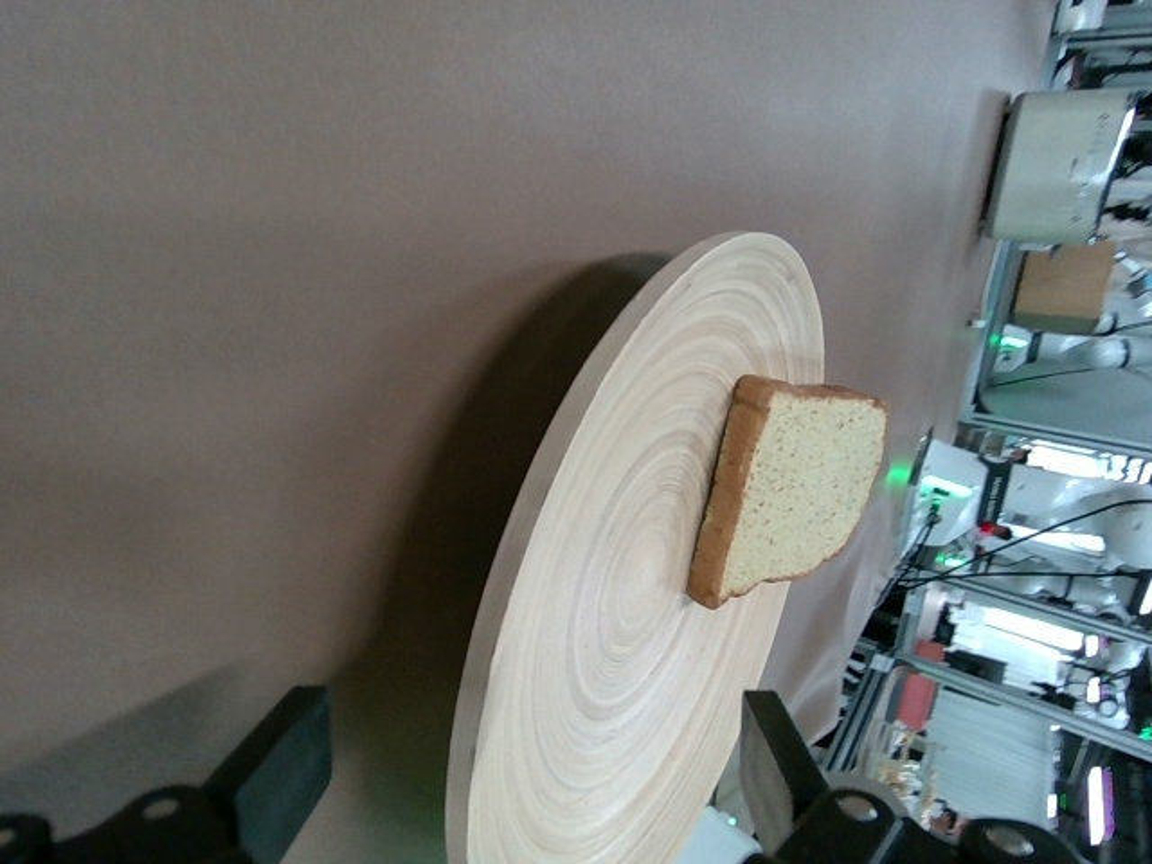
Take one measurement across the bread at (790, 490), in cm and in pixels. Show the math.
Real size ≈ 10.7 cm
Edge pixels: (768, 581), (817, 385)
Size in pixels = √((817 - 768)² + (581 - 385)²) = 202 px
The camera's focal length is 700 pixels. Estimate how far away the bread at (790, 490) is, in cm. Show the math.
Depth = focal length · real size / size in pixels = 700 · 10.7 / 202 = 37.1 cm
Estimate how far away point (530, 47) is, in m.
0.191
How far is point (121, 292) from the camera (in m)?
0.119
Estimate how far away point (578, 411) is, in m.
0.178
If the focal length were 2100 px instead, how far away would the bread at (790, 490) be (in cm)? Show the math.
Depth = focal length · real size / size in pixels = 2100 · 10.7 / 202 = 111.2 cm
